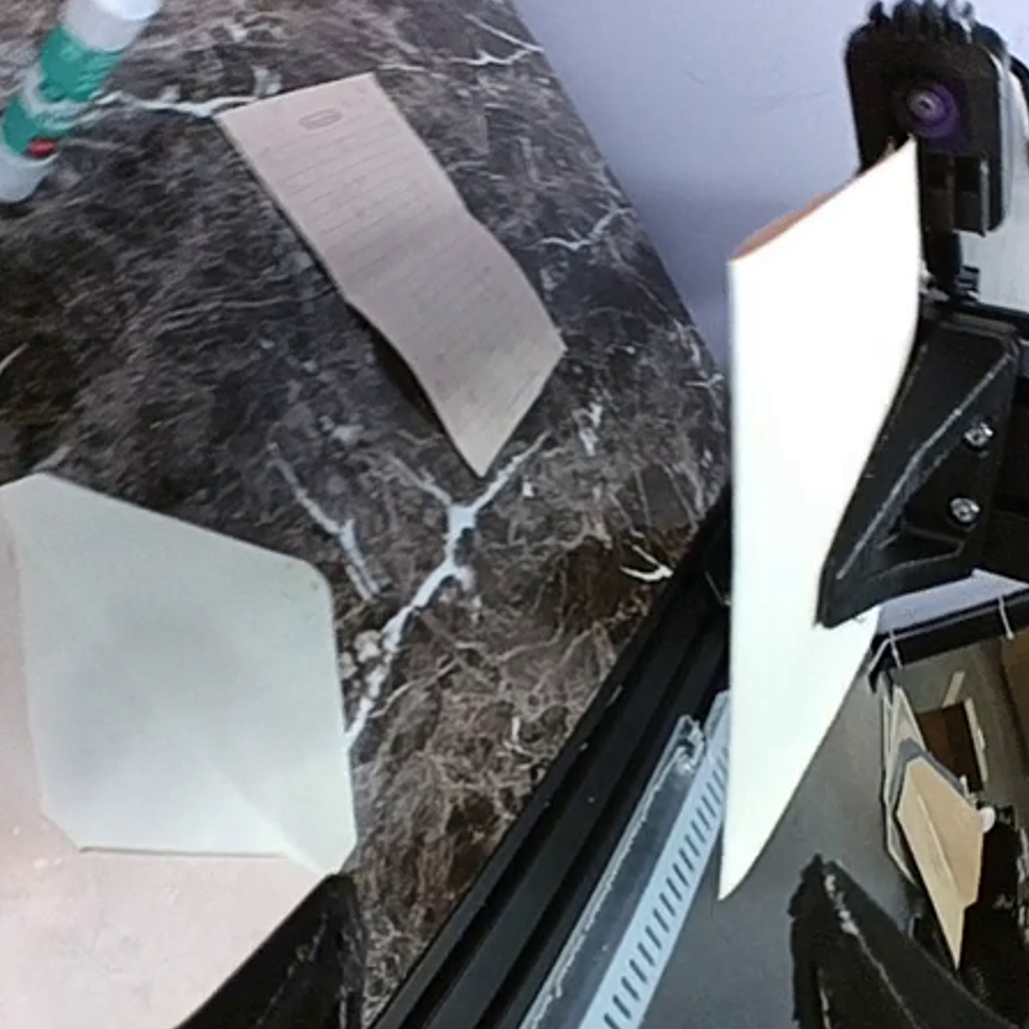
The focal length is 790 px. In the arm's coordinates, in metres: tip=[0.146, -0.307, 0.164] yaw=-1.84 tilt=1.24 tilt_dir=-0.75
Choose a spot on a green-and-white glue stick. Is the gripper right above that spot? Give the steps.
Green-and-white glue stick: at (114, 1)
Where the gripper would land: (117, 886)
Gap right in the image: about -0.110 m
Gap up in the image: about 0.192 m
Image right, in the arm's axes = (cos(yaw), sin(yaw)) = (cos(-1.84), sin(-1.84)) = (-0.266, -0.964)
Image up, in the arm's axes = (-sin(yaw), cos(yaw)) = (0.964, -0.266)
Move = gap right * image right + gap up * image up = -0.110 * (-0.266, -0.964) + 0.192 * (0.964, -0.266) = (0.214, 0.055) m
New position = tip + move = (0.146, -0.307) + (0.214, 0.055) = (0.360, -0.252) m
Distance to move = sqrt(0.214^2 + 0.055^2) = 0.221 m
Lined up (within 0.02 m)? 0.221 >= 0.02, so no
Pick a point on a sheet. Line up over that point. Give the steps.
Sheet: at (335, 151)
Where the gripper would land: (117, 886)
Gap right in the image: about 0.010 m
Gap up in the image: about 0.333 m
Image right, in the arm's axes = (cos(yaw), sin(yaw)) = (cos(-1.84), sin(-1.84)) = (-0.266, -0.964)
Image up, in the arm's axes = (-sin(yaw), cos(yaw)) = (0.964, -0.266)
Move = gap right * image right + gap up * image up = 0.010 * (-0.266, -0.964) + 0.333 * (0.964, -0.266) = (0.318, -0.098) m
New position = tip + move = (0.146, -0.307) + (0.318, -0.098) = (0.464, -0.405) m
Distance to move = sqrt(0.318^2 + (-0.098)^2) = 0.333 m
Lined up before moving (within 0.02 m)? 0.333 >= 0.02, so no
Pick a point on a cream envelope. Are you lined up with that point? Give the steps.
Cream envelope: at (100, 792)
Where the gripper would land: (117, 886)
Gap right in the image: about -0.009 m
Gap up in the image: about 0.025 m
Image right, in the arm's axes = (cos(yaw), sin(yaw)) = (cos(-1.84), sin(-1.84)) = (-0.266, -0.964)
Image up, in the arm's axes = (-sin(yaw), cos(yaw)) = (0.964, -0.266)
Move = gap right * image right + gap up * image up = -0.009 * (-0.266, -0.964) + 0.025 * (0.964, -0.266) = (0.026, 0.002) m
New position = tip + move = (0.146, -0.307) + (0.026, 0.002) = (0.172, -0.305) m
Distance to move = sqrt(0.026^2 + 0.002^2) = 0.026 m
Lined up (within 0.02 m)? 0.026 >= 0.02, so no
